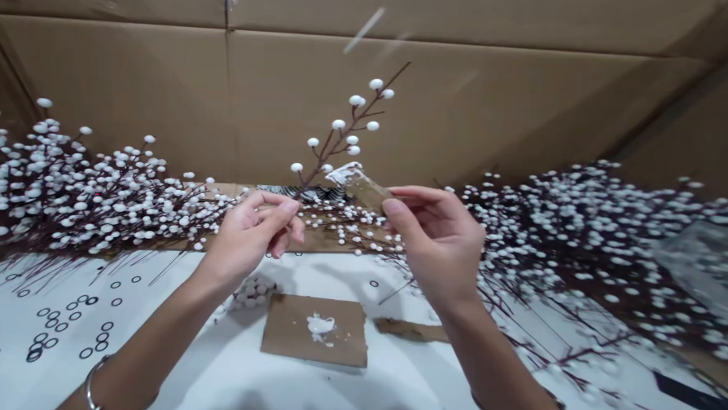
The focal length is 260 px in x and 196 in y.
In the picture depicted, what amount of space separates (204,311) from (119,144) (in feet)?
1.574

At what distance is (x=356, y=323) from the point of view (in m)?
0.389

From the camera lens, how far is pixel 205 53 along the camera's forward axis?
31.4 cm

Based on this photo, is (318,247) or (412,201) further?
(318,247)

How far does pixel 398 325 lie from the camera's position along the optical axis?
16.68 inches

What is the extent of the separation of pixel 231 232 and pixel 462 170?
0.566 metres

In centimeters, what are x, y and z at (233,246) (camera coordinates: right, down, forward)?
(-10.0, 4.5, 18.6)

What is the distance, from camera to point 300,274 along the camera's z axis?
447 mm

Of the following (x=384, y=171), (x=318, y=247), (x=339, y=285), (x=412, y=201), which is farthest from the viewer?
(x=384, y=171)

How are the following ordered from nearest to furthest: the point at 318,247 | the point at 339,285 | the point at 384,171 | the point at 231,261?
1. the point at 231,261
2. the point at 339,285
3. the point at 318,247
4. the point at 384,171

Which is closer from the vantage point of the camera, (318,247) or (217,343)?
(217,343)

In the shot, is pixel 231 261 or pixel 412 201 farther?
pixel 412 201

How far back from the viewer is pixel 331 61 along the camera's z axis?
365 mm

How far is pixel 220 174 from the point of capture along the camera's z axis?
0.473 m

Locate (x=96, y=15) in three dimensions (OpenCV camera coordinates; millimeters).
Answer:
(-350, -343, 222)

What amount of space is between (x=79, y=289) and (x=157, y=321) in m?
0.312

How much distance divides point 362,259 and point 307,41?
49.1 cm

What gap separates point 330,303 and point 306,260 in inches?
4.19

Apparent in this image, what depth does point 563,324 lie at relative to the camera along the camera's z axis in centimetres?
52.6

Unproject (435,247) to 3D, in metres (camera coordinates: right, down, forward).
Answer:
(0.050, 0.042, 0.234)

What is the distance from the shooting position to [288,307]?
0.383 m

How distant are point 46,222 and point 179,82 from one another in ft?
1.285

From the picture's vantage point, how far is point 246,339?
0.330 m
